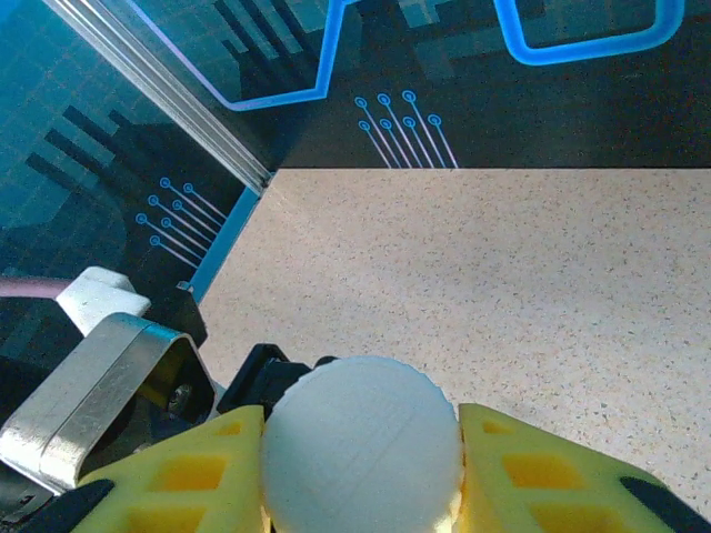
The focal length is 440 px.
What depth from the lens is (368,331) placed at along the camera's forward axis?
527 millimetres

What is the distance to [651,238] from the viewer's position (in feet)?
1.353

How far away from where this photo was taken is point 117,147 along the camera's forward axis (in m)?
0.667

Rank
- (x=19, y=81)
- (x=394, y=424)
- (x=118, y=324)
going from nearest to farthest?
(x=394, y=424), (x=118, y=324), (x=19, y=81)

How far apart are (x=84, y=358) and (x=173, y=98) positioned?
0.710 meters

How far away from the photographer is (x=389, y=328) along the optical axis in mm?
514

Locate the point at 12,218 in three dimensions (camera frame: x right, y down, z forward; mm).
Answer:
(-463, -71, 579)

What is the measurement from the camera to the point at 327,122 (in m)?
0.626

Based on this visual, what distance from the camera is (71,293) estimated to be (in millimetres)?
134

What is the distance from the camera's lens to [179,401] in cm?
12.2

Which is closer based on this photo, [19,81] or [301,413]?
[301,413]

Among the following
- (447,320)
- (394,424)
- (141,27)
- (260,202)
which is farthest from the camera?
(260,202)

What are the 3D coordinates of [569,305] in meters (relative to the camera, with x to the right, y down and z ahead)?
(0.206, 0.034, 0.421)

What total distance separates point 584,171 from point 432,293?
21.8 centimetres

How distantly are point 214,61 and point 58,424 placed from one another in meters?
0.629

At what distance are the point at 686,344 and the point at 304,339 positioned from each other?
40.5 centimetres

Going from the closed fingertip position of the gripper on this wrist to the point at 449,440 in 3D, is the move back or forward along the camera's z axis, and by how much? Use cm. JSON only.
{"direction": "back", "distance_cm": 1.8}

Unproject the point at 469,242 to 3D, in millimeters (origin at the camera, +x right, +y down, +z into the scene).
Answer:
(133, -34, 516)

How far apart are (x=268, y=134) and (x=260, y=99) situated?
0.087 metres

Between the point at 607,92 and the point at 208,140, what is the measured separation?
62.2 centimetres

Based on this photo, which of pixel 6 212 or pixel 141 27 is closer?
pixel 6 212

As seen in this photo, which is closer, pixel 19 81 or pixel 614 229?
pixel 614 229

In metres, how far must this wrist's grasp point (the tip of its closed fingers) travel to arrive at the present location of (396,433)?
0.020

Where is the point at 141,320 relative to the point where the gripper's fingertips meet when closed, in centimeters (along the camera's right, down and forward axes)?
(-5.9, -2.1, 2.3)

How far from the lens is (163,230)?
2.438ft

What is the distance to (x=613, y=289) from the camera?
407mm

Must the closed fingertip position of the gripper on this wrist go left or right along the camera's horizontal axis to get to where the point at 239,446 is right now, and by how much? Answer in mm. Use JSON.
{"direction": "left", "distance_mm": 21}
